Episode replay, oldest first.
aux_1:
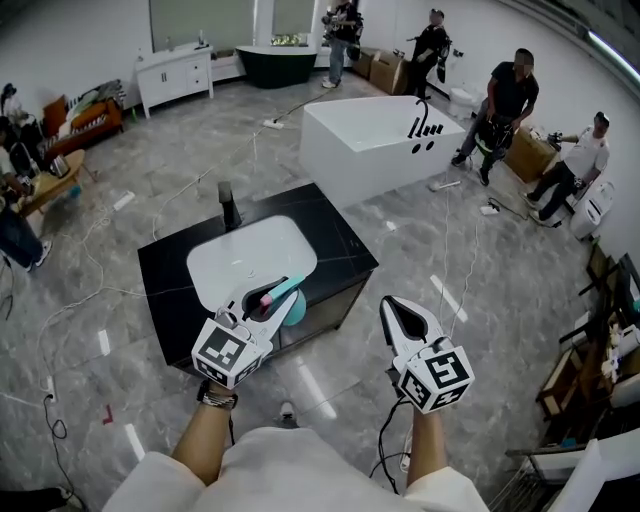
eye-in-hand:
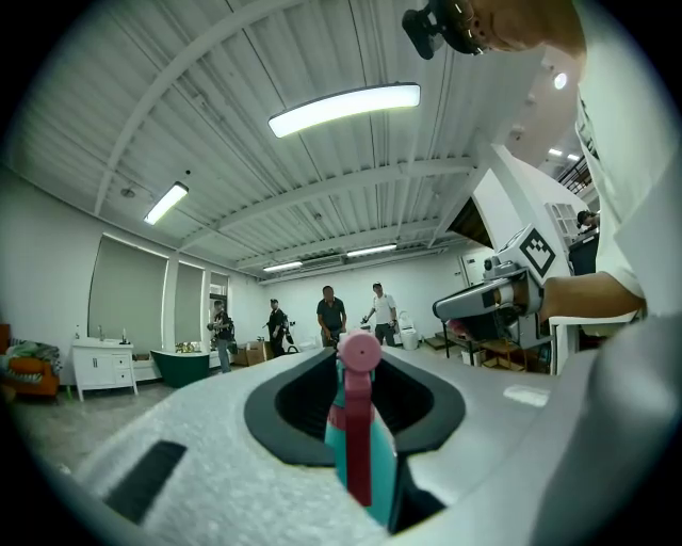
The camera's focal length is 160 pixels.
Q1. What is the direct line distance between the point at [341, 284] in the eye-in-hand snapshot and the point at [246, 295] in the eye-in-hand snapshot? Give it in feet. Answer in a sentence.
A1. It comes to 10.3 ft.

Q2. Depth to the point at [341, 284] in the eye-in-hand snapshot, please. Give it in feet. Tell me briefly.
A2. Somewhere near 16.6 ft.

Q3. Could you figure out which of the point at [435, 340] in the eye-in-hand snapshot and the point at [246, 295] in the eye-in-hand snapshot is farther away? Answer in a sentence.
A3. The point at [246, 295] in the eye-in-hand snapshot is the farther one.

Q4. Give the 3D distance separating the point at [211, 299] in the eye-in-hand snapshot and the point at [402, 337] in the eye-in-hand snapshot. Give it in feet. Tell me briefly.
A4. About 17.2 ft.

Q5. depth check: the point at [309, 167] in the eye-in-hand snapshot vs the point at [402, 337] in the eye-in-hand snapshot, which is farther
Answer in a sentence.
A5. That would be the point at [402, 337] in the eye-in-hand snapshot.

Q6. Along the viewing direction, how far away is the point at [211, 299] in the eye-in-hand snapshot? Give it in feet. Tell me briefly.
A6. Estimated at 11.8 ft.

